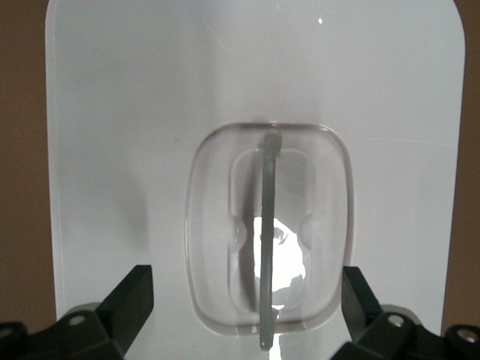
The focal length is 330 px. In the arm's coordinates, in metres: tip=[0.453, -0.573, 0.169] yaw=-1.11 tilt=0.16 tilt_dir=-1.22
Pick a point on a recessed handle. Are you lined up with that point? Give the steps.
Recessed handle: pixel (270, 242)
Going straight down, the gripper lands at: (243, 266)
Offset right in the picture ~ 0.016 m
Offset up in the picture ~ 0.013 m
Picture right, in the arm's axes = (cos(yaw), sin(yaw)) = (cos(-1.11), sin(-1.11)) = (0.445, -0.896)
Picture up, in the arm's axes = (-sin(yaw), cos(yaw)) = (0.896, 0.445)
Move = offset right * picture right + offset up * picture up = 0.016 * (0.445, -0.896) + 0.013 * (0.896, 0.445) = (0.019, -0.009) m
Goal = tip + move = (0.453, -0.573) + (0.019, -0.009) = (0.472, -0.582) m
Distance to move = sqrt(0.019**2 + (-0.009)**2) = 0.021 m
Lined up (within 0.02 m)? 0.021 >= 0.02, so no
